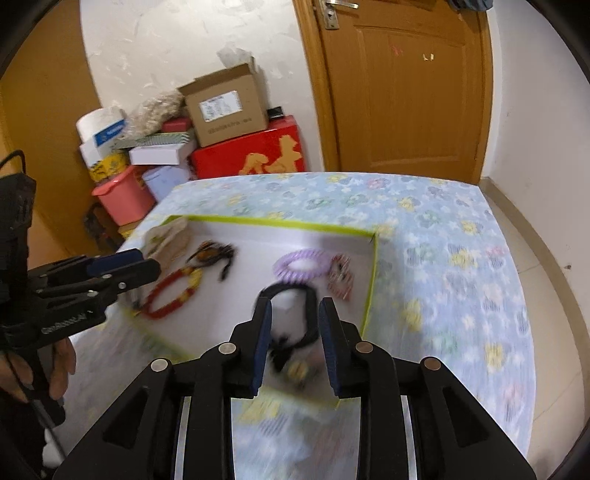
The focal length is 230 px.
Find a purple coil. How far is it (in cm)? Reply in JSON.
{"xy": [285, 274], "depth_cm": 21.5}
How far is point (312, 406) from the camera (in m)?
0.133
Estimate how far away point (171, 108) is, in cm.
55.5
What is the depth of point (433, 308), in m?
0.164
